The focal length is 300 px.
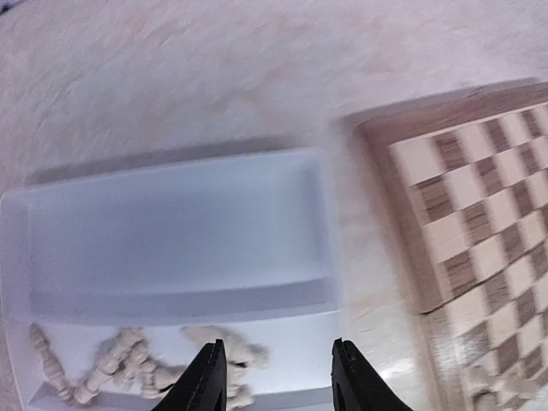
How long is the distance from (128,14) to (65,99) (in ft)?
0.375

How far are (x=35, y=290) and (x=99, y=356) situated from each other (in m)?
0.085

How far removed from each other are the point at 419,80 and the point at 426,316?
206 mm

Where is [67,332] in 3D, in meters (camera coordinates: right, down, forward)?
(-0.174, 0.106, 0.196)

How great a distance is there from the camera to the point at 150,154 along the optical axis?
0.227m

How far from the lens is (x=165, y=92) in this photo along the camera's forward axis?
23.7cm

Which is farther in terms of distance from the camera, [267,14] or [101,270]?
[267,14]

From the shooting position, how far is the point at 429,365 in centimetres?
18.4

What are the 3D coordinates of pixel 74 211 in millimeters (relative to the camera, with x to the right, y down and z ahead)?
(-167, 4, 215)

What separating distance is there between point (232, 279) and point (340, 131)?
0.140m

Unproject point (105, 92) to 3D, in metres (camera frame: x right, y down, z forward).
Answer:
(-0.157, -0.105, 0.237)

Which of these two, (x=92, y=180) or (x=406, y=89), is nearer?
(x=92, y=180)

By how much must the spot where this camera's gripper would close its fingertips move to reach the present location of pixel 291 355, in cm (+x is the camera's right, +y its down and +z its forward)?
(1.0, 5.6, 10.4)

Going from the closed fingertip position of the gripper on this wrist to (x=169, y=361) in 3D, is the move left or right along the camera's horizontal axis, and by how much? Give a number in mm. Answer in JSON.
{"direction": "left", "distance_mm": 80}

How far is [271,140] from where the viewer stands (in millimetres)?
230

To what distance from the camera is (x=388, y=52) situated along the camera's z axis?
0.817ft

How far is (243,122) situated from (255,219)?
7.8 centimetres

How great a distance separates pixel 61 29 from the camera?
10.03 inches

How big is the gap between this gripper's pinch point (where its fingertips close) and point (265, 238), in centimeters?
12.3

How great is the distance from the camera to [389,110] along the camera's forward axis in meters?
0.237

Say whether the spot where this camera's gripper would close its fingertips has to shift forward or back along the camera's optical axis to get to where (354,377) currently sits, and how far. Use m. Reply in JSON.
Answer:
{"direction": "back", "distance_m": 0.023}

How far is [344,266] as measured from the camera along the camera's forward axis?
21.3 cm

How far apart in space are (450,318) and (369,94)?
190 mm

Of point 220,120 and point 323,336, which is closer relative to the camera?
point 323,336

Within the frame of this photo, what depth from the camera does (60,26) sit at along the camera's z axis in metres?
0.256
